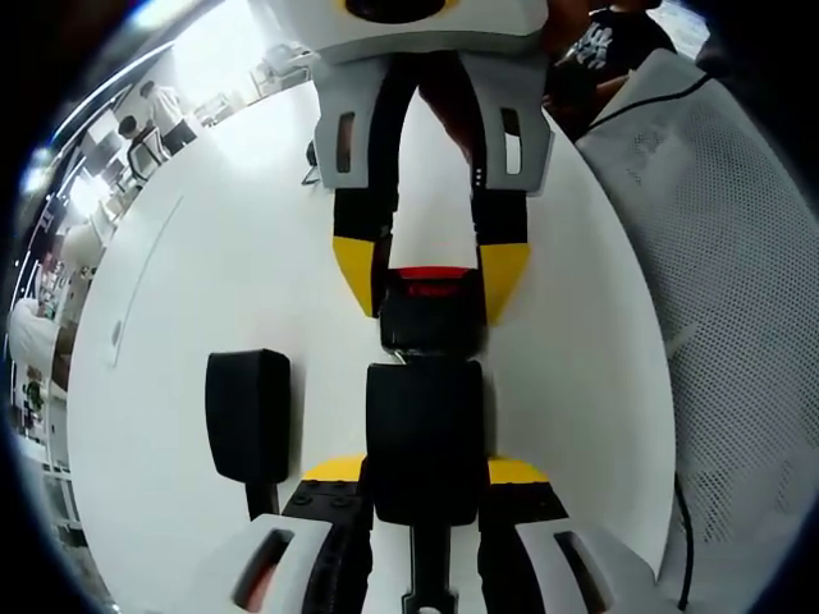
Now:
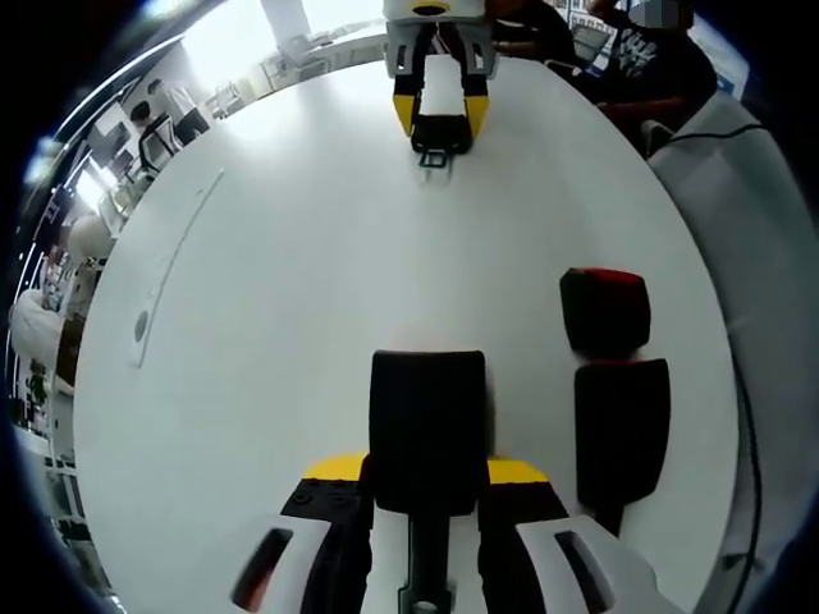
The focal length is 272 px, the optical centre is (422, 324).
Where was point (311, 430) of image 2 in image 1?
[196, 404]
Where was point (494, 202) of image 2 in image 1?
hidden
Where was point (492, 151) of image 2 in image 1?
hidden
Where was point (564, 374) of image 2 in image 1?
hidden
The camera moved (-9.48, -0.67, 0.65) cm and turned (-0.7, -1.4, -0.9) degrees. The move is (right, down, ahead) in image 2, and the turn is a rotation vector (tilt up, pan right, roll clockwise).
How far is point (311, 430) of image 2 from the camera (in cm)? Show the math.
Match in image 1: (196, 404)
Lens distortion: too large to triangulate
Depth by eye ≈ 13.3 cm
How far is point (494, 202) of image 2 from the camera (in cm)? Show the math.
Match in image 1: hidden, so can't triangulate
Depth by eye ≈ 17.4 cm
